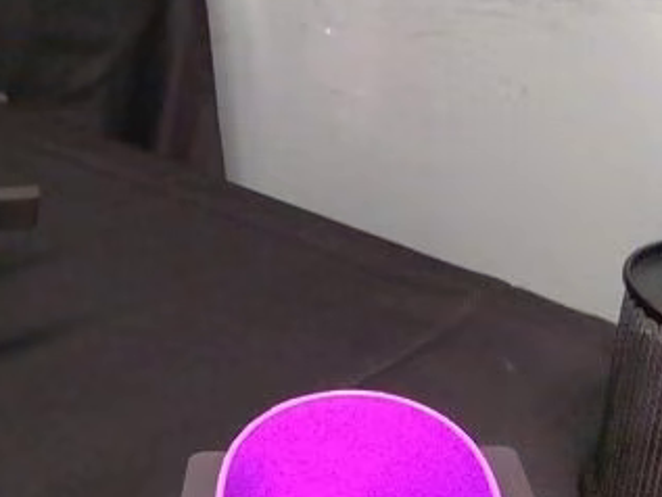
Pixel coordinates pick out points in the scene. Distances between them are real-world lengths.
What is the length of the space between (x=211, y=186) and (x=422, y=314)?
24.1 centimetres

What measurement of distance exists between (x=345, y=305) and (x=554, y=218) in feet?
1.293

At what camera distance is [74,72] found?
2.816 ft

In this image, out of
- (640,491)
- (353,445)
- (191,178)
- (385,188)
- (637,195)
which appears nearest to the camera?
(353,445)

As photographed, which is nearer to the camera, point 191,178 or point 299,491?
point 299,491

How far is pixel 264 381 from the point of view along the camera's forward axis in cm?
40.0

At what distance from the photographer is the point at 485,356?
427mm

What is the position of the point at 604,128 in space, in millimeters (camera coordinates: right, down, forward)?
(244, -108, 740)

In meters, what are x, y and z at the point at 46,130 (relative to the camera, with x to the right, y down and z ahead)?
(-0.271, -0.113, 0.767)

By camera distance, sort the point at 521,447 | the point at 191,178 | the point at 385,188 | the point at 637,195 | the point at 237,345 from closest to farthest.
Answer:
the point at 521,447 → the point at 237,345 → the point at 191,178 → the point at 637,195 → the point at 385,188

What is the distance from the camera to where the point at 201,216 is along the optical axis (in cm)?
58.6

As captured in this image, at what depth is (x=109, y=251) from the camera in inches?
20.65

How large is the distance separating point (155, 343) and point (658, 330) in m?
0.251

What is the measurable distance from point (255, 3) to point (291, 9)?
0.195ft

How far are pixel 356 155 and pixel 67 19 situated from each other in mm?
347

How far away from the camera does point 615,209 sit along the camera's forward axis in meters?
0.758

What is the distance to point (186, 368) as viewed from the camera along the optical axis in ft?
1.332

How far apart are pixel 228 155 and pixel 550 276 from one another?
46.4 cm

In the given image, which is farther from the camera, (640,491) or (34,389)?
(34,389)

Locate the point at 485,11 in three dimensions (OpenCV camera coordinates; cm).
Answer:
(14.7, -22.7, 78.1)

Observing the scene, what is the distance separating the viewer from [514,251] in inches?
33.27

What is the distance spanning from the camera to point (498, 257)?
2.824ft

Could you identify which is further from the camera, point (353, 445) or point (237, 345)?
point (237, 345)
